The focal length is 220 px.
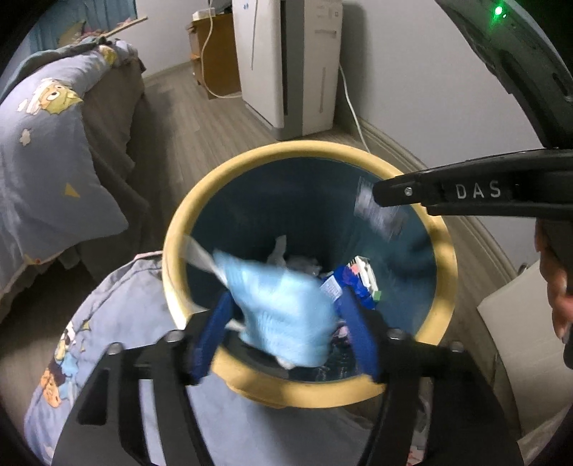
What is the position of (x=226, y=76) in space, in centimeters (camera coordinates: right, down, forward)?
(-32.6, -86.4, 93.0)

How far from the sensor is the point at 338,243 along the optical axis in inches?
13.95

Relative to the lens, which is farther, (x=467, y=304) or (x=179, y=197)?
(x=179, y=197)

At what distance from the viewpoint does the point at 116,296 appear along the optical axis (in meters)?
0.16

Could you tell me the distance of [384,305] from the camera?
0.27 metres

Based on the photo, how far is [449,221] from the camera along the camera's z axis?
0.50 meters

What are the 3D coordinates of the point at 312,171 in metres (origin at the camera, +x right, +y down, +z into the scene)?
(0.031, -0.079, 0.259)

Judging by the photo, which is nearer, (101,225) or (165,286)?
(165,286)

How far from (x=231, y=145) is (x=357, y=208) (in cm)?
58.4

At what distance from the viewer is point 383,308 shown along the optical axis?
0.27 meters

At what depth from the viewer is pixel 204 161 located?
65.7cm

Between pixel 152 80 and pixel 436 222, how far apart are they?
2874 millimetres

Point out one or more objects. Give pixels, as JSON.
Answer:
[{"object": "blue cartoon cloth", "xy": [108, 341]}, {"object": "thin silvery wrapper", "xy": [376, 210]}, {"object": "blue face mask", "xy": [280, 304]}]

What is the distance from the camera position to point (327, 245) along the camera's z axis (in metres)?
0.37

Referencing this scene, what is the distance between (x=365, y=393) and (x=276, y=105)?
0.72 metres

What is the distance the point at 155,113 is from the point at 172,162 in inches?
25.98

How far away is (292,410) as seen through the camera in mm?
125

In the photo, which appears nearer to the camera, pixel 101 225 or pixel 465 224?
pixel 101 225
